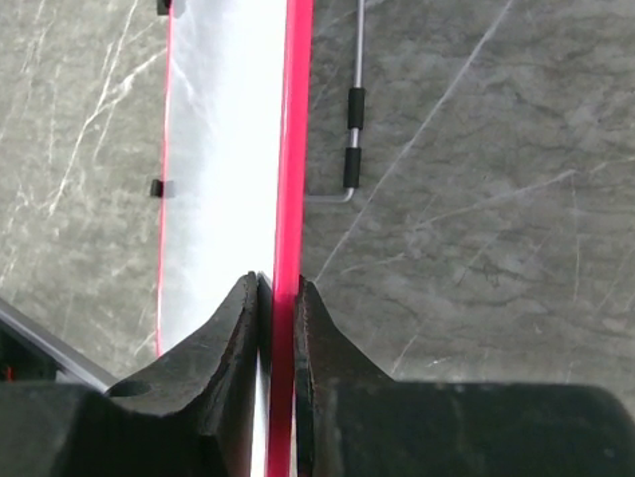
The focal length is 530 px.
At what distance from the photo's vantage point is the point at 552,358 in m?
0.289

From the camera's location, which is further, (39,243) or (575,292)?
(39,243)

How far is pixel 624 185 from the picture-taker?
0.269 m

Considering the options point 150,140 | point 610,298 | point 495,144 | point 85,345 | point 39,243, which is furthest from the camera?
point 39,243

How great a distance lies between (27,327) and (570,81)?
0.552m

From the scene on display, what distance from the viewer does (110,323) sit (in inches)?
18.96

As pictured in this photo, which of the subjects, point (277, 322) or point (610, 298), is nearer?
point (277, 322)

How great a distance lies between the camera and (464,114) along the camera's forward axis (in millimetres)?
309

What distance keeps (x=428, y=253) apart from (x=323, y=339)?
0.766ft

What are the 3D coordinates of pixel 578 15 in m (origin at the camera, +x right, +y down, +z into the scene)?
(0.137, -0.118, 0.277)

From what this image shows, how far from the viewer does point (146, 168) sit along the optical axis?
17.71 inches

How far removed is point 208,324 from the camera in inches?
4.09

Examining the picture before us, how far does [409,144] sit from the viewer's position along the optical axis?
12.87 inches

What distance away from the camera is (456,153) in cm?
31.2

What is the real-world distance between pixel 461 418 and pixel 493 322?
287mm

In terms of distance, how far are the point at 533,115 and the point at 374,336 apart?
0.535ft

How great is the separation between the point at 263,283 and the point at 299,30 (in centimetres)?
6.3

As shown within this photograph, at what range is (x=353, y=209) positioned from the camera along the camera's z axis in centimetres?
34.8

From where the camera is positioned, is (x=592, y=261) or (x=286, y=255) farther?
(x=592, y=261)

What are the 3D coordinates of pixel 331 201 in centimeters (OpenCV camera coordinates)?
(0.9, -2.5, 35.6)

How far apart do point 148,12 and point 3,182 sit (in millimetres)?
278

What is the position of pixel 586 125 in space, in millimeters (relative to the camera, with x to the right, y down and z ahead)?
(140, -59, 277)

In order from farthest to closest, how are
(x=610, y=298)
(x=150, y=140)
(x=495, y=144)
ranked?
(x=150, y=140), (x=495, y=144), (x=610, y=298)
